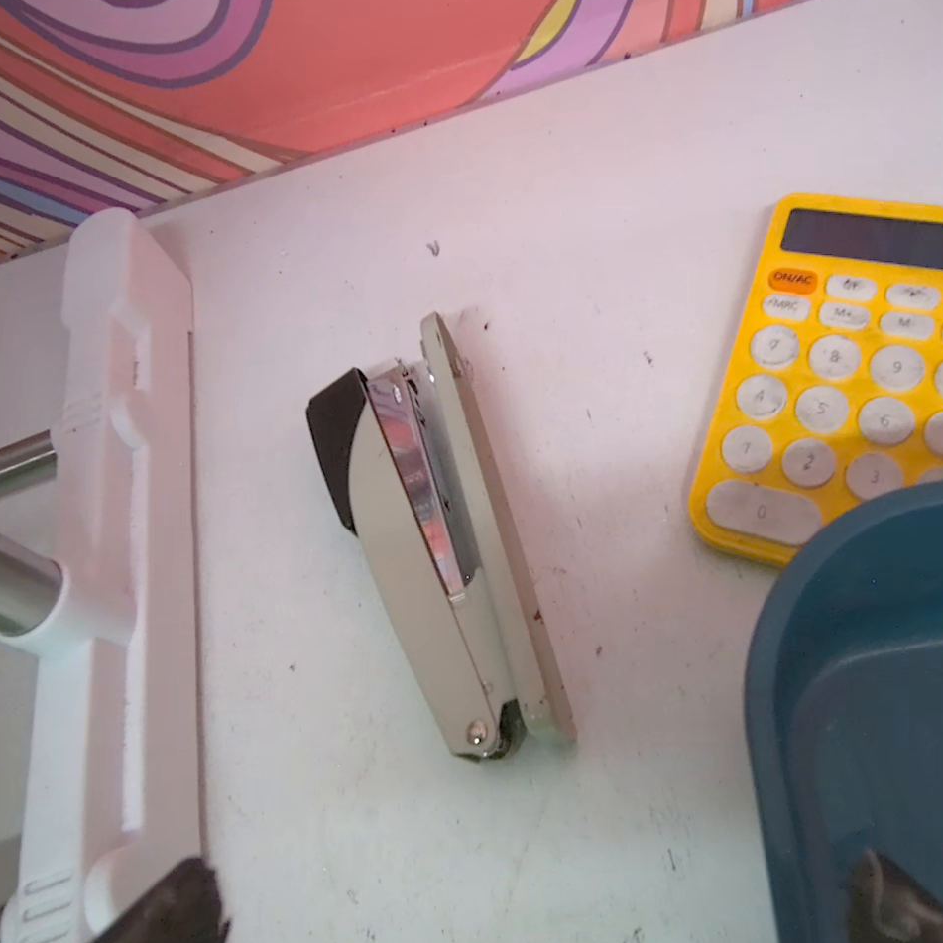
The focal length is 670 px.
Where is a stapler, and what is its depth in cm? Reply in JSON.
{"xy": [398, 432], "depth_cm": 23.8}
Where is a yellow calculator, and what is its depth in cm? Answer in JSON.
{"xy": [861, 408], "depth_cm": 22.0}
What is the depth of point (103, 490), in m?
0.239
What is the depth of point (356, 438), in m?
0.241
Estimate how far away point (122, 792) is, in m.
0.199
